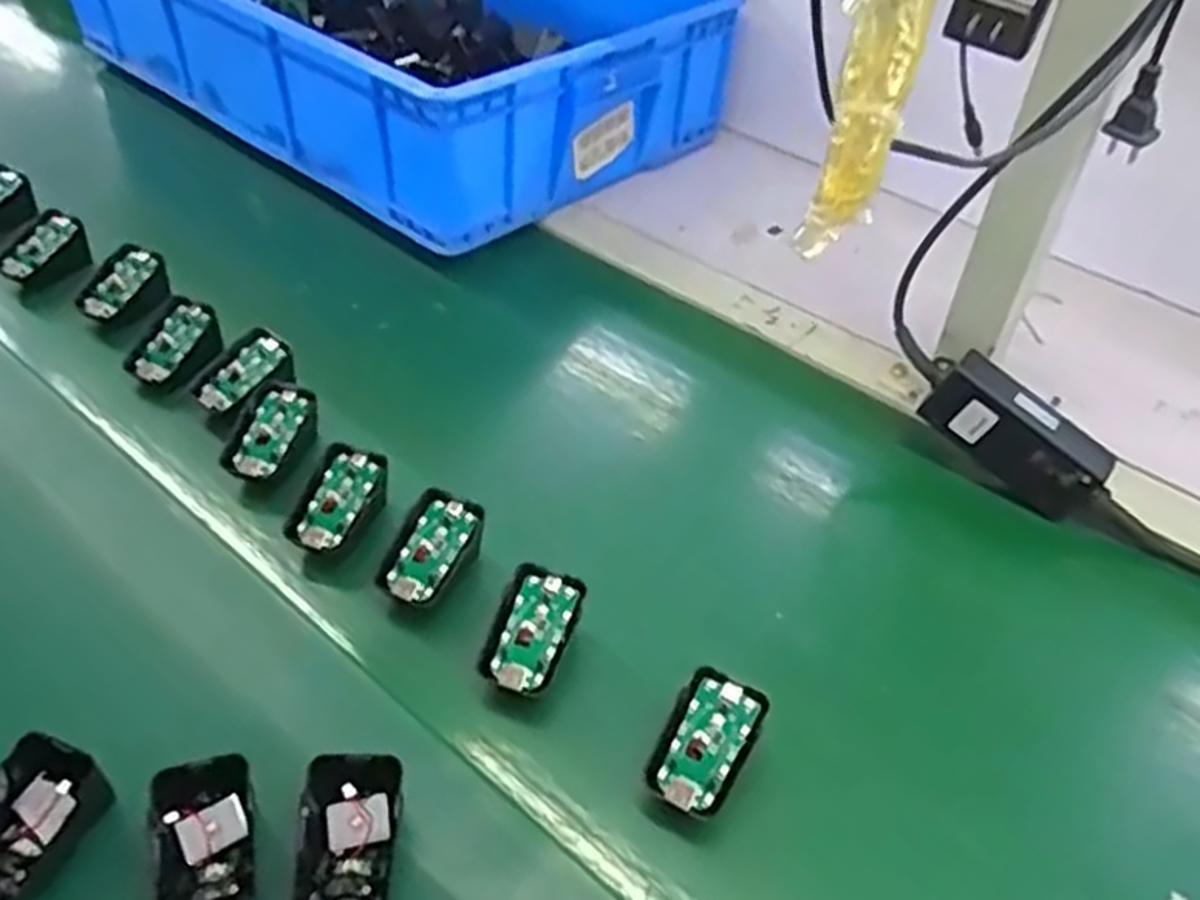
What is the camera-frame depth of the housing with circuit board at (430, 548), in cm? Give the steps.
Edges: (461, 499), (403, 604)
True size parallel to the image plane ≈ 7.0 cm
Size in pixels = √((461 − 403)² + (604 − 499)²) = 120 px
Focal length ≈ 950 px
Distance = focal length × true size ÷ size in pixels = 950 × 7.0 ÷ 120 = 55.4 cm
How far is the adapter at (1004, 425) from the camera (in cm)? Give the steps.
Edges: (941, 379), (1091, 495)
True size parallel to the image plane ≈ 12.3 cm
Size in pixels = √((1091 − 941)² + (495 − 379)²) = 190 px
Distance = focal length × true size ÷ size in pixels = 950 × 12.3 ÷ 190 = 61.5 cm
